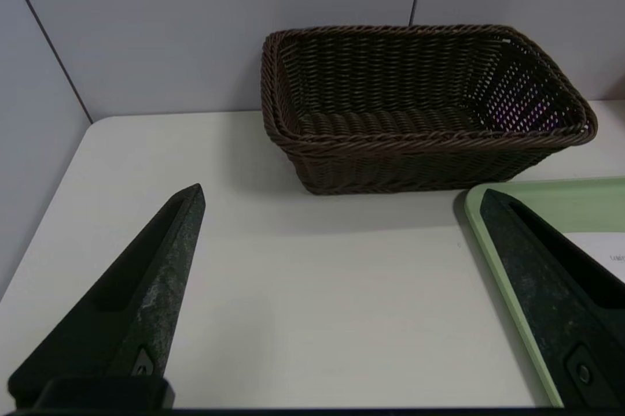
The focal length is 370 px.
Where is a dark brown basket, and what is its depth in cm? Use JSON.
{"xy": [417, 107], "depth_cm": 48.1}
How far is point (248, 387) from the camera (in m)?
0.27
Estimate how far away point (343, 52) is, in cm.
42.6
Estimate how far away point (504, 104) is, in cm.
43.1
